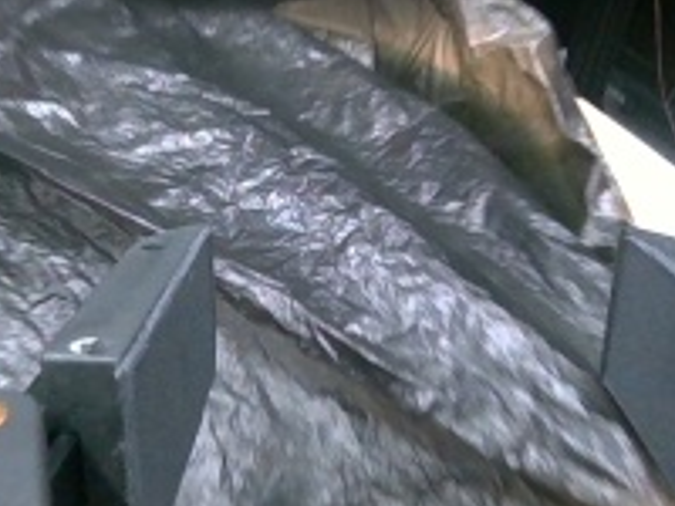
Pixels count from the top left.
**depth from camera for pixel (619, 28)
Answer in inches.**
59.6 inches

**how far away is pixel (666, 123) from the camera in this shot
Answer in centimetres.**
161.5 centimetres

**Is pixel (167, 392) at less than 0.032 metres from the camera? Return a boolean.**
False

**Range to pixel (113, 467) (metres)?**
0.071 metres

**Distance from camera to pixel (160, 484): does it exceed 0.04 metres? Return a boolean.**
True

